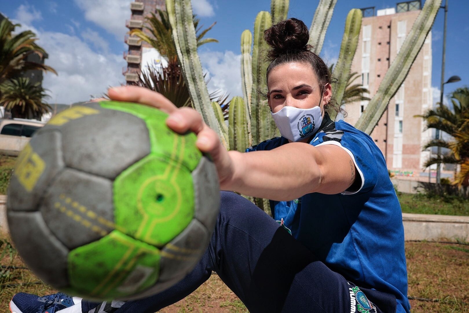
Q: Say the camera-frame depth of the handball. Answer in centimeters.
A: 36.6
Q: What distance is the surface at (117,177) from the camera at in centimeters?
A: 37.1
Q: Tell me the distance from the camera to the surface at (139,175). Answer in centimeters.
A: 37.4
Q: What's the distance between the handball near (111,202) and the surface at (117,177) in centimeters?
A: 2.1
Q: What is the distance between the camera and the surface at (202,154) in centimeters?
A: 39.9
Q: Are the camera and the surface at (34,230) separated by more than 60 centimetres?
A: no
